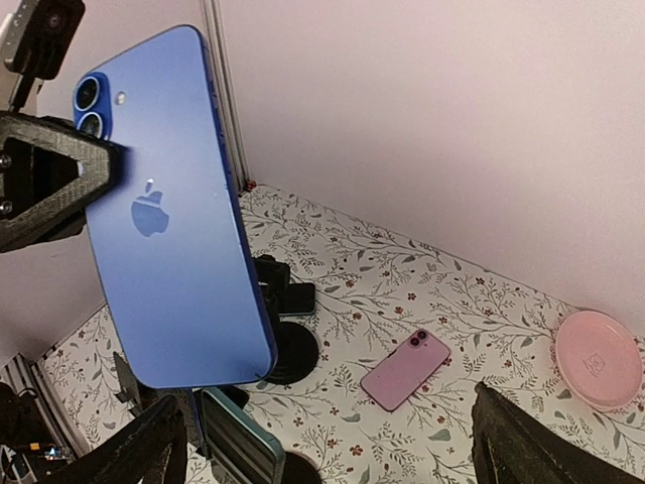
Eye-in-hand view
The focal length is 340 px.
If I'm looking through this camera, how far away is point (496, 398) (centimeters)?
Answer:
Relative to the camera, point (496, 398) sits at a depth of 8.0 centimeters.
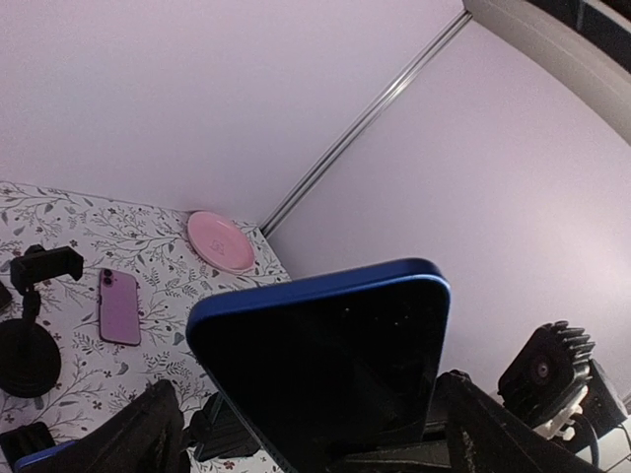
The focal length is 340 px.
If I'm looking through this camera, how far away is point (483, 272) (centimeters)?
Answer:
Relative to the camera, point (483, 272) sits at a depth of 73.1 centimeters.
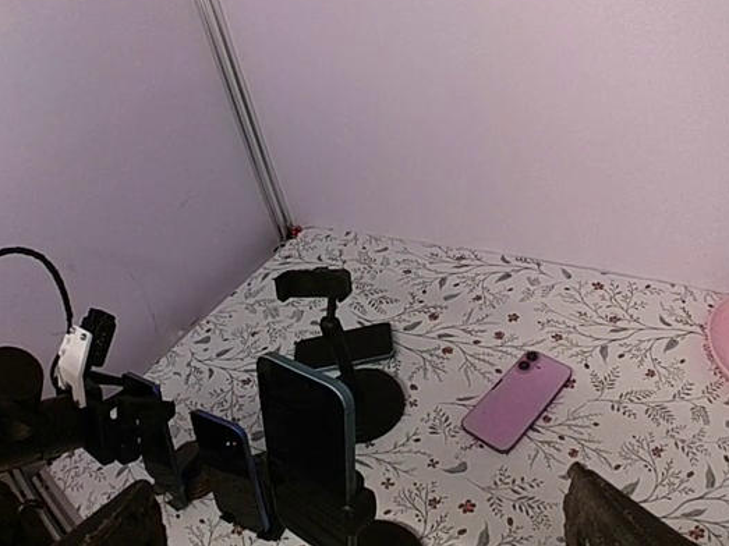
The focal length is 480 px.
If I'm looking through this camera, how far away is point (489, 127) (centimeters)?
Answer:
Relative to the camera, point (489, 127) sits at a depth of 65.1 centimeters.
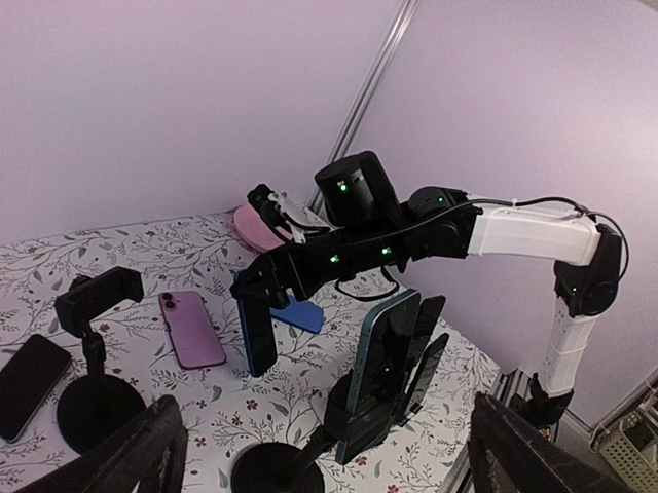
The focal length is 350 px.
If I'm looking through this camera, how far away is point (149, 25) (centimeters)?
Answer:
Relative to the camera, point (149, 25) sits at a depth of 41.8 centimeters.
